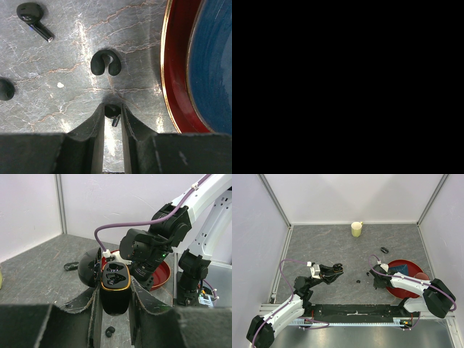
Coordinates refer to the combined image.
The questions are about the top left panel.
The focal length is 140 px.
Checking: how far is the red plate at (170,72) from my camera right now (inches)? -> about 4.7 in
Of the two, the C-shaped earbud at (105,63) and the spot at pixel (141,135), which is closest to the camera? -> the spot at pixel (141,135)
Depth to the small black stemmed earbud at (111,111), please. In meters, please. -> about 0.147 m
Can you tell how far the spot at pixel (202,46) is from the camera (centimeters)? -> about 9.3 cm
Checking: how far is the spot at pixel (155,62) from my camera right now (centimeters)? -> about 12.6 cm
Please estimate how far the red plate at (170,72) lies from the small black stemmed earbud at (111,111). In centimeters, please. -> about 6.8 cm
